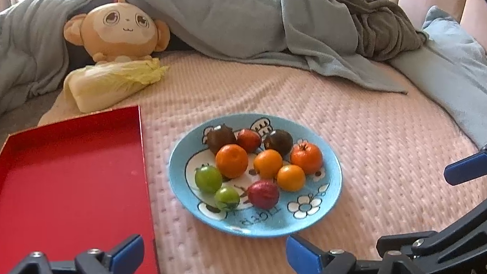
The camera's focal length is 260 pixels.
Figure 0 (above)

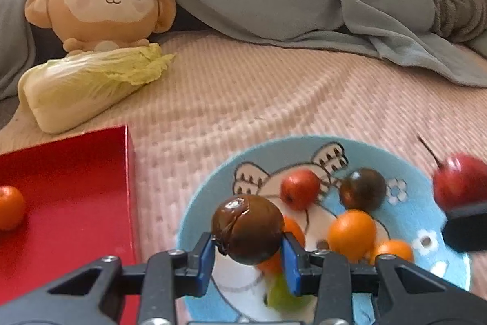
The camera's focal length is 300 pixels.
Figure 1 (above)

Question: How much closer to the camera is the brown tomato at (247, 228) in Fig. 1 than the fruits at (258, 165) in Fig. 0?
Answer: 16.4 centimetres

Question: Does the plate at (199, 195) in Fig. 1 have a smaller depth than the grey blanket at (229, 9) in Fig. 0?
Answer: yes

